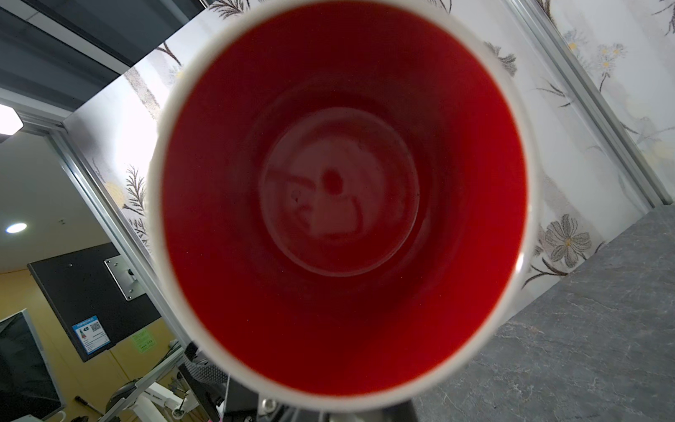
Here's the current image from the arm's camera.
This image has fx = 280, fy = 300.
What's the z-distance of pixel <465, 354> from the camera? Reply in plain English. The distance between the lens and pixel <465, 354> is 6.0cm.
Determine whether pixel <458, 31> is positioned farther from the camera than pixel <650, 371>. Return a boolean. False
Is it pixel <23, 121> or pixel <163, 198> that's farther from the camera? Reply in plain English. Between pixel <23, 121> and pixel <163, 198>, the one lying at greater depth is pixel <23, 121>.
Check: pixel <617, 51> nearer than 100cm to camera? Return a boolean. True
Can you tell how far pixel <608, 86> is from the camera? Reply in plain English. Pixel <608, 86> appears at a camera distance of 56.4cm.
